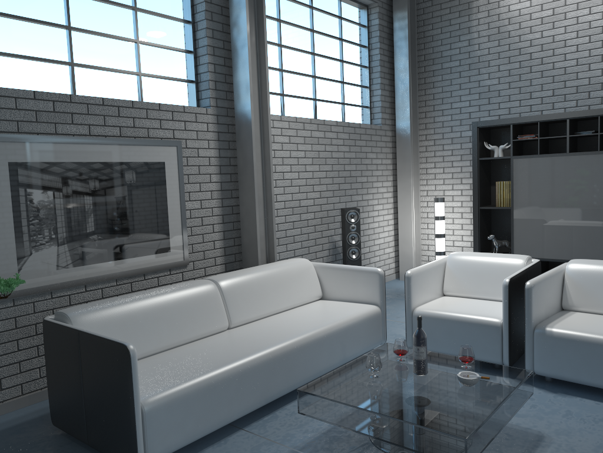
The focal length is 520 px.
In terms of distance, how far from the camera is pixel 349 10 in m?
6.32

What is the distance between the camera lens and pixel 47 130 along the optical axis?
3402mm

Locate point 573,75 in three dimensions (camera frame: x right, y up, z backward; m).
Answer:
(2.92, 1.62, -5.61)

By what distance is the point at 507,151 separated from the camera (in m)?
5.91

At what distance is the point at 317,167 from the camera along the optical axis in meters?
5.61

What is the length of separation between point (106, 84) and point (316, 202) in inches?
97.4

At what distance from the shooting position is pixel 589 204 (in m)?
5.10

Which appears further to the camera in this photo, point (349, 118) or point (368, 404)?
point (349, 118)

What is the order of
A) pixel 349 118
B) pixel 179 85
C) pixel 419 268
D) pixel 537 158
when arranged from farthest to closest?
pixel 349 118 > pixel 537 158 > pixel 179 85 > pixel 419 268

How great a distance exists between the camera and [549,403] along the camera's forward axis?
307 centimetres

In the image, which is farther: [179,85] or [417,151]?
[417,151]

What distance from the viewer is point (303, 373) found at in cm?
330

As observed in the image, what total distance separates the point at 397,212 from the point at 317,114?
6.14 feet

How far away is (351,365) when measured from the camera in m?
2.99

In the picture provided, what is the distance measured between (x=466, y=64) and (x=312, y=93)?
200 cm

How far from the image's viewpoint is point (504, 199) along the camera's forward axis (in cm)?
567

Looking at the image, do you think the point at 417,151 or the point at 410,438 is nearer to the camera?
the point at 410,438

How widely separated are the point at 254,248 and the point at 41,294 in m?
1.73

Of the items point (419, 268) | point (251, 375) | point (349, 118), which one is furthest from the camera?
point (349, 118)

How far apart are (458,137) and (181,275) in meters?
3.97

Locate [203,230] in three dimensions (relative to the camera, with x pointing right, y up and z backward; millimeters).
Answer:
(-830, -32, -4423)

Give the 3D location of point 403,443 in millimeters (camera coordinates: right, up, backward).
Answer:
(452, -966, -2326)

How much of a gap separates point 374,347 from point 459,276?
0.94 meters
